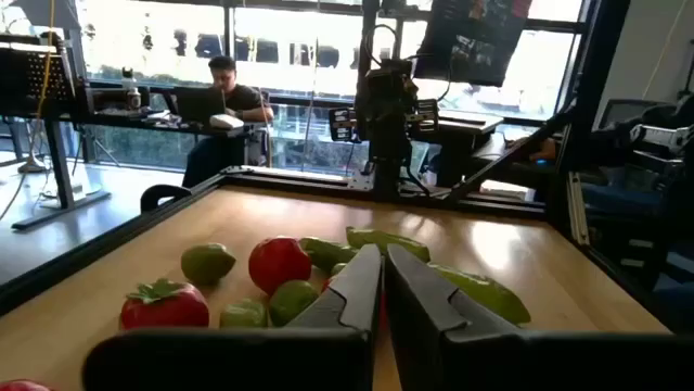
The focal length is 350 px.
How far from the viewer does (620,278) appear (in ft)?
1.674

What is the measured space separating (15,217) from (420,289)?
3454 mm

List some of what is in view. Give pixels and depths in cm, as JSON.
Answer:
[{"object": "person", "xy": [226, 88], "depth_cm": 261.2}]

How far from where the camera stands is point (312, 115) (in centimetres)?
328.5

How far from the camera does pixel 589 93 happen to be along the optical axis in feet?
2.077

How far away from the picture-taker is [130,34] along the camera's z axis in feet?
10.344

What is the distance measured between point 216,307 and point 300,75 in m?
3.103

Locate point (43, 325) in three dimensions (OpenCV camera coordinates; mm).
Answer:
(-292, 120, 331)

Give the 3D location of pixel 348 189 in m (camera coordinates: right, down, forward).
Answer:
(-0.003, -0.021, 0.770)

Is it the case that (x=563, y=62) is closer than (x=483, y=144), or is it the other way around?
(x=483, y=144)

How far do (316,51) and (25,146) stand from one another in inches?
112.20

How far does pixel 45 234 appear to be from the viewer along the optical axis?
235.5 cm

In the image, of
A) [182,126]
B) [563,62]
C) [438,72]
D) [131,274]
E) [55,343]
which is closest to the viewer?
[55,343]

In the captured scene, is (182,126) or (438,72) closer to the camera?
(438,72)

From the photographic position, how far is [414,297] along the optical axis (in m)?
0.071

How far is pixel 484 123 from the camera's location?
111.1 cm

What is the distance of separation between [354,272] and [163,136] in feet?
12.762

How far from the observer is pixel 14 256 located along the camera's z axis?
2052 millimetres
